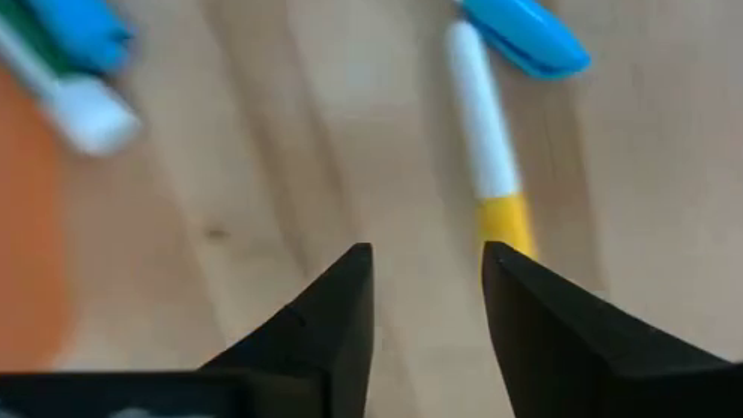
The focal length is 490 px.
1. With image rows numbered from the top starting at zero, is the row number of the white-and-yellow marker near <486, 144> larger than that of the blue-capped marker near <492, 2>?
Yes
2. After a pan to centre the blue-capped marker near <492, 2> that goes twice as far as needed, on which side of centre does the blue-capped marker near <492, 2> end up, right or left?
Left
